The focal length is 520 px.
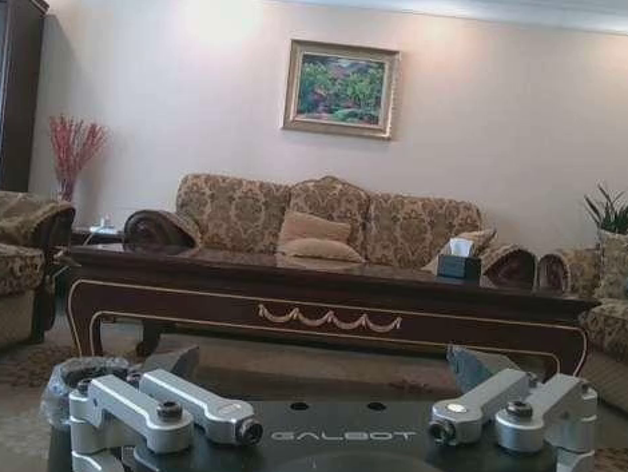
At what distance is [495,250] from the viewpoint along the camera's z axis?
2.987 m

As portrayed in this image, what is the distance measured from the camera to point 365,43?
3876mm

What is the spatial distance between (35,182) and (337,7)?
2572 millimetres

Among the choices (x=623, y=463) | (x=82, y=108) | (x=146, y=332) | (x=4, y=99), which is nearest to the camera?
(x=623, y=463)

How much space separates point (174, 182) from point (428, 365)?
221.7cm

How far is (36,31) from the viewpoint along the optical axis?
12.023ft

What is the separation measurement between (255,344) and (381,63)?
7.445 ft

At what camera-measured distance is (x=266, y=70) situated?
385.0 centimetres

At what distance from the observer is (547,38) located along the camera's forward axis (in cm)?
392.3

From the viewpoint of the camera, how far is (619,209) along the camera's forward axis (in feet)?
12.861

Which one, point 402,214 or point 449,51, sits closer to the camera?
point 402,214

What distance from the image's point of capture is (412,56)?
12.751 feet

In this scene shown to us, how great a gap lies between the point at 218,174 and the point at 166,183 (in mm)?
390

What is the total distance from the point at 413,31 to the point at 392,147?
2.889 feet

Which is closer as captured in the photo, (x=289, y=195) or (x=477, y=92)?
(x=289, y=195)

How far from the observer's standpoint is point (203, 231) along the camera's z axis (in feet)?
11.372

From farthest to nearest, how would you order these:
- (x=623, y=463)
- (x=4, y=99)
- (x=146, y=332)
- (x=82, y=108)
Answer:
(x=82, y=108) → (x=4, y=99) → (x=146, y=332) → (x=623, y=463)

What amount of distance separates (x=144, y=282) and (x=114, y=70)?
8.928ft

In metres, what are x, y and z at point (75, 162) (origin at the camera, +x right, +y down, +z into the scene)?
(-1.694, -0.523, 3.659)

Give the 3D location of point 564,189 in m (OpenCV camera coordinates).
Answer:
(1.853, -0.347, 3.912)

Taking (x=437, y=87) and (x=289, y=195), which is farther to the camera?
(x=437, y=87)

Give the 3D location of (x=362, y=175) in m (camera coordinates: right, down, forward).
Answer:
(0.356, -0.443, 3.873)

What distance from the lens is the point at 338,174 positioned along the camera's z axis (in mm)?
3868
